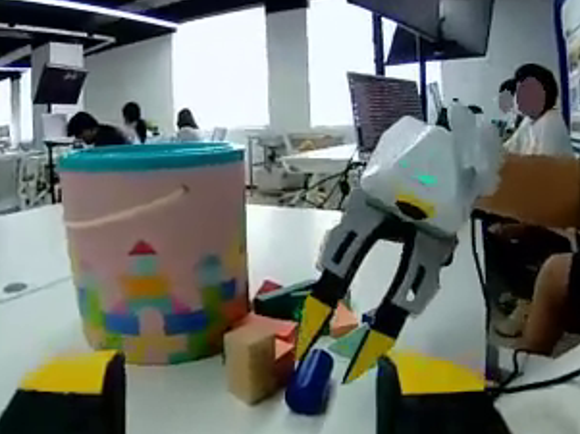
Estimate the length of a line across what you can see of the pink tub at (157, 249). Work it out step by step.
Real size ≈ 17.3 cm
Edges: (71, 257), (246, 249)
Size in the image = √((246 - 71)² + (257 - 249)²) = 175 px
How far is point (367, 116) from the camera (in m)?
1.070
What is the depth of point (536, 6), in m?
3.357
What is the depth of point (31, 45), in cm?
560.5
